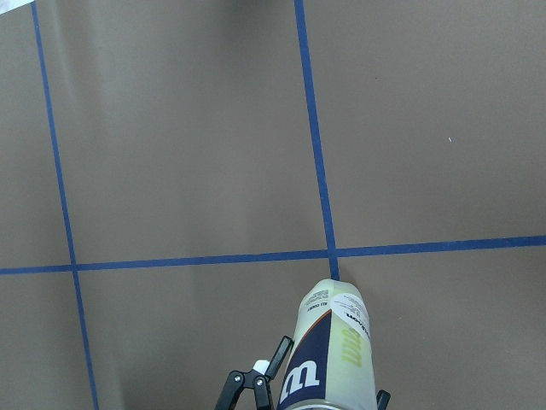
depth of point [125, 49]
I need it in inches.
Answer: Around 20.9 inches.
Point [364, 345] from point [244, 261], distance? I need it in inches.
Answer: 8.9 inches
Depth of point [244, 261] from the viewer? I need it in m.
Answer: I'd say 0.500 metres.
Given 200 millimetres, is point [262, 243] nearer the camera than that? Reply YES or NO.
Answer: NO
